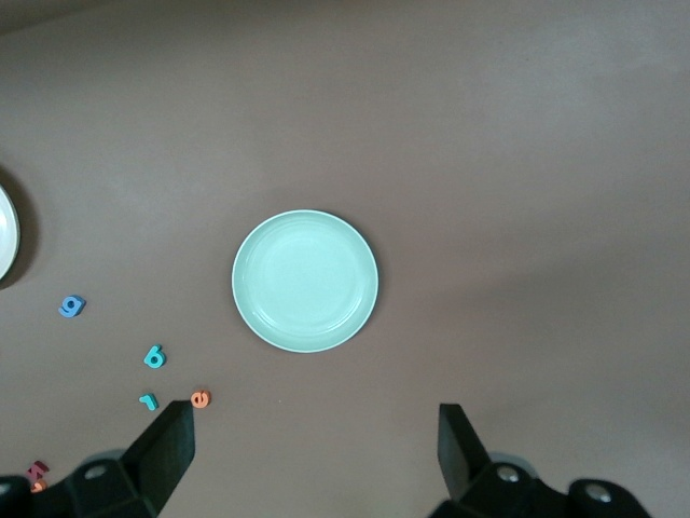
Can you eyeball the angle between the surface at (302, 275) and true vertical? Around 89 degrees
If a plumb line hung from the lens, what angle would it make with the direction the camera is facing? Around 9 degrees
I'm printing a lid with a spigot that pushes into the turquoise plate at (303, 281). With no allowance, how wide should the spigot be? Around 187 mm
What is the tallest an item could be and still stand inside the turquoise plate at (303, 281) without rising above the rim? Around 15 mm
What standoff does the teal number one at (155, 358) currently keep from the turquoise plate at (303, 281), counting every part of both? Around 137 mm
